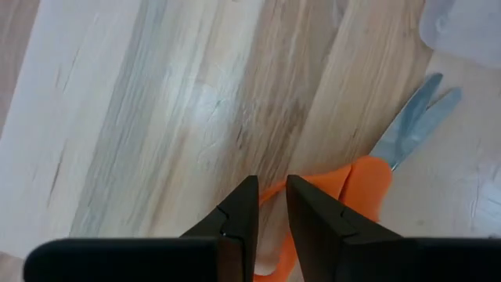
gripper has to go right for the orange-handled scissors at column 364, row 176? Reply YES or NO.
YES
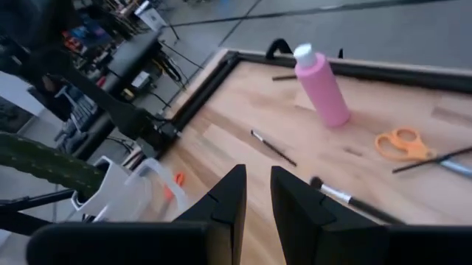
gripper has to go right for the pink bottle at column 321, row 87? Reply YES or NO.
YES
